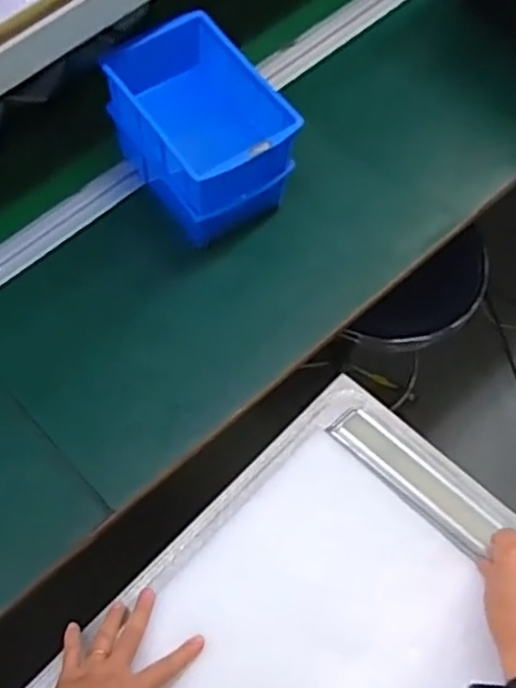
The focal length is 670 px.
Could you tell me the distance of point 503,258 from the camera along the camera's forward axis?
150.7cm

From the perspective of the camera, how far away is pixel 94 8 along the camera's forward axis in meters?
0.682

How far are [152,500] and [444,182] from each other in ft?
1.743

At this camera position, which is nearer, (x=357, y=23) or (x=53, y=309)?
(x=53, y=309)

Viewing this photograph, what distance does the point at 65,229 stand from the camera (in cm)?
80.4

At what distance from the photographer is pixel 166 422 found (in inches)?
27.22

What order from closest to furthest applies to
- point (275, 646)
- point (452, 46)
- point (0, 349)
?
point (275, 646) < point (0, 349) < point (452, 46)

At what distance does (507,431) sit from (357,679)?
3.205ft

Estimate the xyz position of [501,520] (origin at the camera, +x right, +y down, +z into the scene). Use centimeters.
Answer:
(24.0, 17.6, 65.8)

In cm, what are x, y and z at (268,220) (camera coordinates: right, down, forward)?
(1.0, -13.7, 81.0)

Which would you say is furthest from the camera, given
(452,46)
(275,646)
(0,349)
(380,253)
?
(452,46)

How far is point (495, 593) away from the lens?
21.63 inches

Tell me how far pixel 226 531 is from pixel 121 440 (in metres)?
0.151

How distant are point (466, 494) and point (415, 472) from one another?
0.056m

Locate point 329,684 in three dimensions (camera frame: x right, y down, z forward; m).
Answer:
(0.066, 0.308, 0.570)

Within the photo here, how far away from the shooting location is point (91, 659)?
0.544 meters

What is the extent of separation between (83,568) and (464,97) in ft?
2.460

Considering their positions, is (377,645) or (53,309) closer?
(377,645)

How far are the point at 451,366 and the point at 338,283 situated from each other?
2.680 ft

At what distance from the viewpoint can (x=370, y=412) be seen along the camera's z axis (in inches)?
28.64

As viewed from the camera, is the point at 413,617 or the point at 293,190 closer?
the point at 413,617

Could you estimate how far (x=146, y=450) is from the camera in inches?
26.76

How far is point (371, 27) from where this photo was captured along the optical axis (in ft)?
3.153
